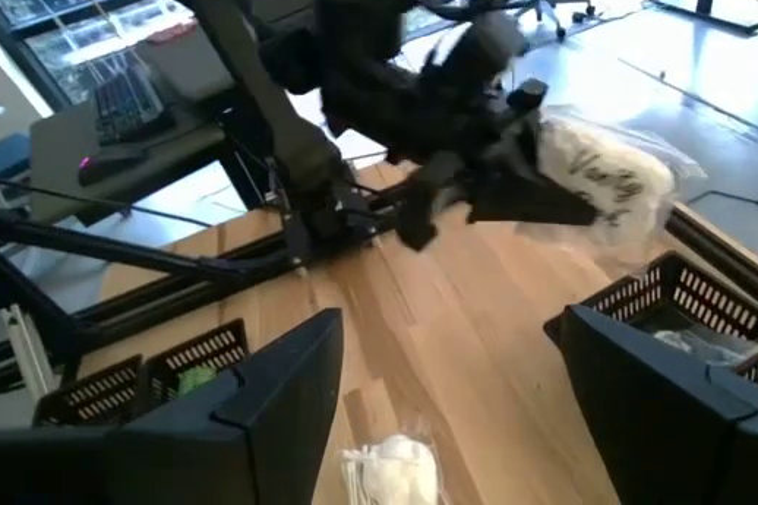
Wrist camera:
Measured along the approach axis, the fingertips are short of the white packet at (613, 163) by 18 cm.
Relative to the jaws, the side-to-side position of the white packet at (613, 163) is 11 cm to the right.
